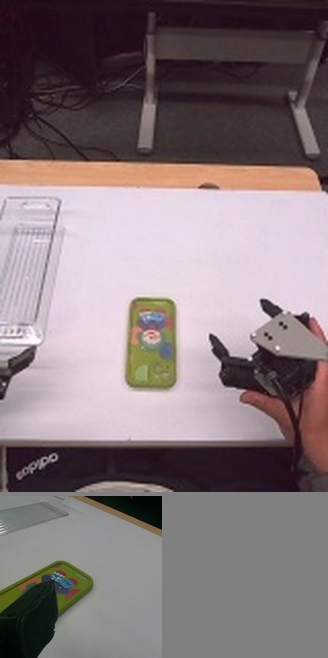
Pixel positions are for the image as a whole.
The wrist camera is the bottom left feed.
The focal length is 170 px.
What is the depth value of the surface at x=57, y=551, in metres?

0.324

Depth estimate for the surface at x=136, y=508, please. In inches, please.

68.7

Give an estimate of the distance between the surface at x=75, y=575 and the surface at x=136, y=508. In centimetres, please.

176.7

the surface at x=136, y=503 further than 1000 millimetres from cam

yes

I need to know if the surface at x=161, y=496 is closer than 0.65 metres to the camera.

no

